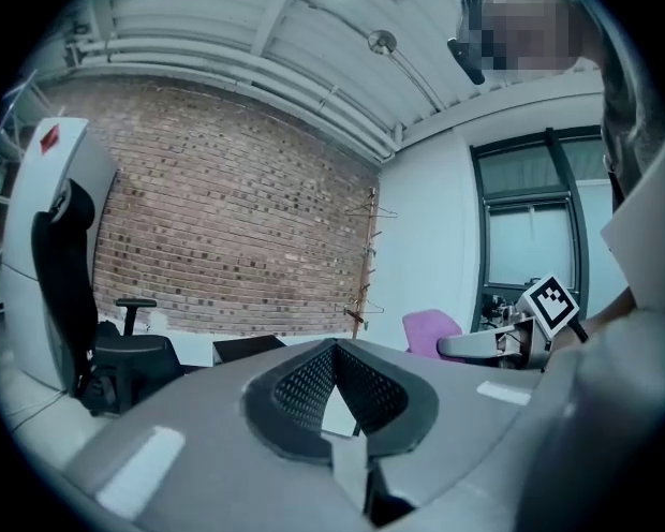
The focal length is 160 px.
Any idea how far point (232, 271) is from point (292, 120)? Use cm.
153.0cm

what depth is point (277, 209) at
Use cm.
127.3cm

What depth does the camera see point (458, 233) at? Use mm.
1130mm

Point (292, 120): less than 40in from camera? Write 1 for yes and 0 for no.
0

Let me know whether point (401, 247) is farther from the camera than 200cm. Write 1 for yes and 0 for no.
0

